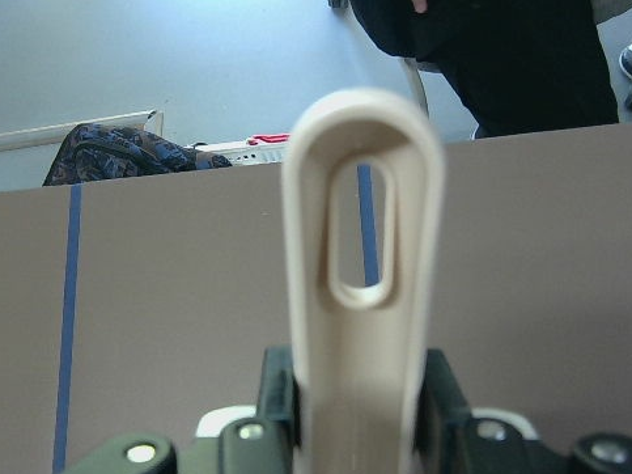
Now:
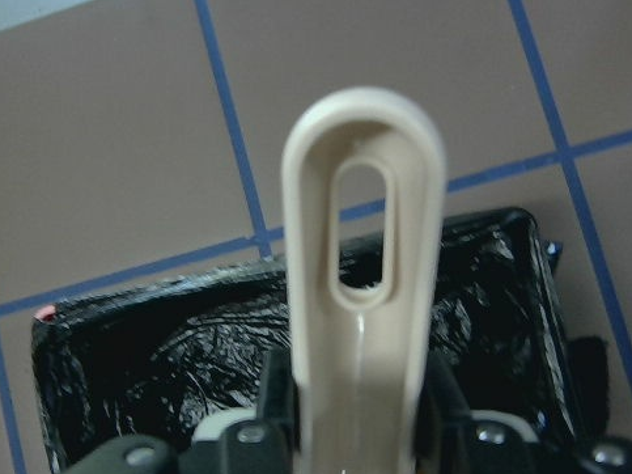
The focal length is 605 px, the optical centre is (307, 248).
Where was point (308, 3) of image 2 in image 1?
[500, 200]
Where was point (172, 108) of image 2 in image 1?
hidden
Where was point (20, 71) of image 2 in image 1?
[164, 211]
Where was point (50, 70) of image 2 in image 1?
[196, 216]
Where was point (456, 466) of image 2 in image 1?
on the gripper
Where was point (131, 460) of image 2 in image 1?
on the gripper
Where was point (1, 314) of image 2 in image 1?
out of view
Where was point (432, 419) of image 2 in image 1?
on the gripper
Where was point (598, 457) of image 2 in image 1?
on the gripper
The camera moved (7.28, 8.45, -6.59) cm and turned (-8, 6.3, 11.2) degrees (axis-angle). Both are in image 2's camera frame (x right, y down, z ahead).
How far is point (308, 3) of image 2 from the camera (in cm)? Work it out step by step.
Match in image 1: (500, 200)
Lens distortion: small
Corrected for the turn = (500, 200) rotated by (8, -6.3, -11.2) degrees = (412, 86)
Parallax in x = 412 - 308 = 104 px
Pixels from centre = 412 - 307 = 105 px
Depth = (focal length × move right - pixels from centre × move ahead) / parallax = (605 × 7.28 - 105 × (-6.59)) / 104 = (4404.4 - (-691.95)) / 104 = 5096.35 / 104 = 49.0 cm
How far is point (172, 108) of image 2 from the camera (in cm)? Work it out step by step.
Match in image 1: hidden, so can't triangulate
Estimated depth ≈ 49.8 cm
